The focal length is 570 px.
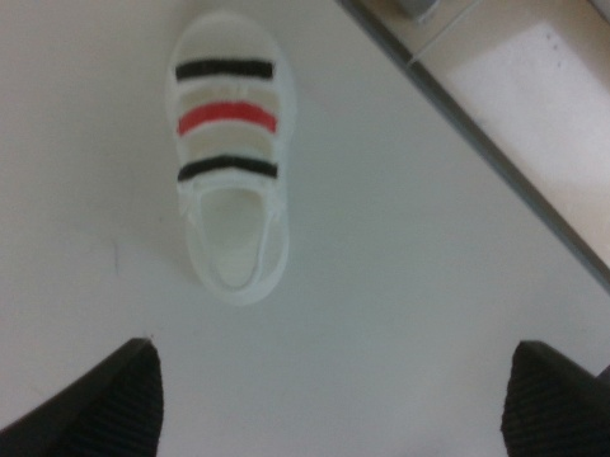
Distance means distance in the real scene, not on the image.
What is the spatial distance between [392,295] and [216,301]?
0.297 ft

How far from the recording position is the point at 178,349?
297 millimetres

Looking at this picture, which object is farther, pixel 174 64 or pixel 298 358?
pixel 298 358

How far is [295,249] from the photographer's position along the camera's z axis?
0.293 metres

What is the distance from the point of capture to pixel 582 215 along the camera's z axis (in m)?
0.297

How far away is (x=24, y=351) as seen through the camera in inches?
11.58

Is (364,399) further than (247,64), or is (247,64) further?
(364,399)

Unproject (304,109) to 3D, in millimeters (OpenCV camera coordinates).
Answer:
(0, -59, 284)

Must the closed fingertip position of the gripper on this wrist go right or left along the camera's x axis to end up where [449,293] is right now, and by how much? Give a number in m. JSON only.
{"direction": "right", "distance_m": 0.069}

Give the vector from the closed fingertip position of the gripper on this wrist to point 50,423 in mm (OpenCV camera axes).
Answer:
(-42, -4, -37)

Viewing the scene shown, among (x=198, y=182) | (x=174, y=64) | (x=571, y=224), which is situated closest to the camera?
(x=198, y=182)

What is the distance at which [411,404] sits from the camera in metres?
0.306

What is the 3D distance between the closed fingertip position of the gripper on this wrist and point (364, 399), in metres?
0.197

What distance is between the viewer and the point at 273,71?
260mm

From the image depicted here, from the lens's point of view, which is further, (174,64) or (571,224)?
(571,224)

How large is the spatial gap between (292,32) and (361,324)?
5.94 inches

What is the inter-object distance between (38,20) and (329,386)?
0.232m

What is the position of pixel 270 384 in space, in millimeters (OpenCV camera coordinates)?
(-18, 82, 302)

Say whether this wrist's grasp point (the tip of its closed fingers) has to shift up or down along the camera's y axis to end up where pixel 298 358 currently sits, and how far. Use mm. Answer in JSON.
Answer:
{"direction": "down", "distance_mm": 37}

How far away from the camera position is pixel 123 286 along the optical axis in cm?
29.2

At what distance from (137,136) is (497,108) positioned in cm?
18.0

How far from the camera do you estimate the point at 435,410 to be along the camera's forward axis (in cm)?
30.7

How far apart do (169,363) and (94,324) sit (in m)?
0.043

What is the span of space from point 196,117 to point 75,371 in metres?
0.149

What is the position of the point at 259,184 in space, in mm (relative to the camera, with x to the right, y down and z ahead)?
(-19, -18, 236)

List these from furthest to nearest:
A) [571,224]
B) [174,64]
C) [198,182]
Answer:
[571,224] → [174,64] → [198,182]

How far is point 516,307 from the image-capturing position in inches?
11.87
